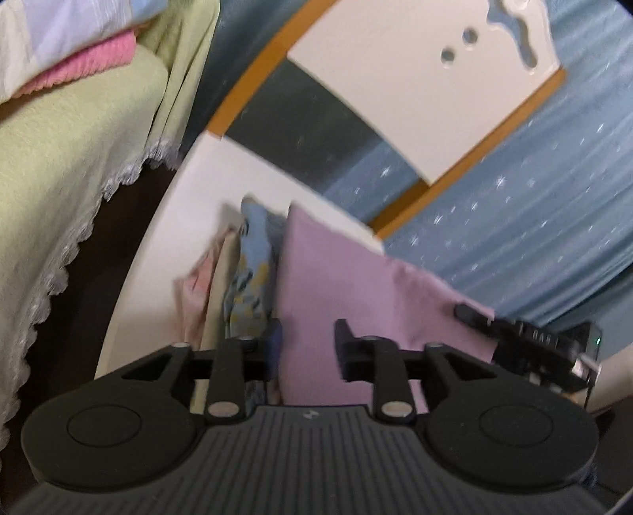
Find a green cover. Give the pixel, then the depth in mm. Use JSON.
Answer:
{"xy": [71, 166], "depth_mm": 227}

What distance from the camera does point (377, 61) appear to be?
307 mm

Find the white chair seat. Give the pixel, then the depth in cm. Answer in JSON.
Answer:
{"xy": [190, 222], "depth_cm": 25.6}

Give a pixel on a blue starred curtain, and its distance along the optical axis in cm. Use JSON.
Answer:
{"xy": [534, 198], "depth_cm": 76.6}

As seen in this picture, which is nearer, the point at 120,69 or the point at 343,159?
the point at 120,69

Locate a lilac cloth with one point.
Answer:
(340, 285)

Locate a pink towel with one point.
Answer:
[91, 63]

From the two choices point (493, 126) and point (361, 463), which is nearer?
point (361, 463)

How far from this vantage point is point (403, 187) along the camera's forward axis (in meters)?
0.814

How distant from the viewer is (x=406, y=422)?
0.055 meters

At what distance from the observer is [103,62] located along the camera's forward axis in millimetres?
243

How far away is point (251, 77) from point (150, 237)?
0.220 m

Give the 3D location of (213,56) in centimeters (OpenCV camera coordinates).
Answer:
(-21.8, -43.9, 52.0)

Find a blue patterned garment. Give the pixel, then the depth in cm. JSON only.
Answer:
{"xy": [253, 277], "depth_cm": 21.2}

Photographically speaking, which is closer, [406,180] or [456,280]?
[406,180]

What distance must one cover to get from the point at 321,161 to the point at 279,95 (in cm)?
19.7

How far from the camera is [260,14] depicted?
458 millimetres

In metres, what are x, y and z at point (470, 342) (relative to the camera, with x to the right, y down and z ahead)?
(0.149, 0.083, 0.236)

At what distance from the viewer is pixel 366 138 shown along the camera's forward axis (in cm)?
65.0

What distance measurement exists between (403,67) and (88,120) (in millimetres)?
391

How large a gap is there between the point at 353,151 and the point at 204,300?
58.2cm

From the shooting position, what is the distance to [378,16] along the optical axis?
0.261 m

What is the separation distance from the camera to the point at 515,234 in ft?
2.927
